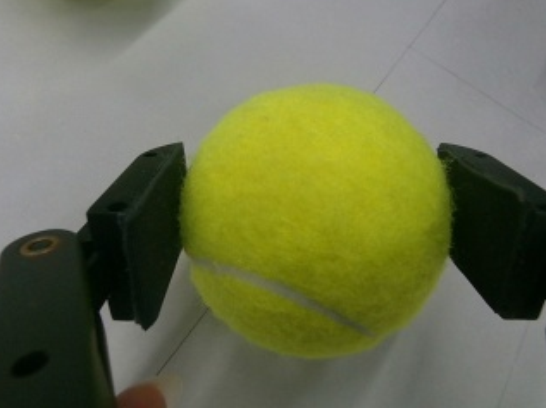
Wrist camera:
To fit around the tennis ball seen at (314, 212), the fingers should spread 6.6cm.
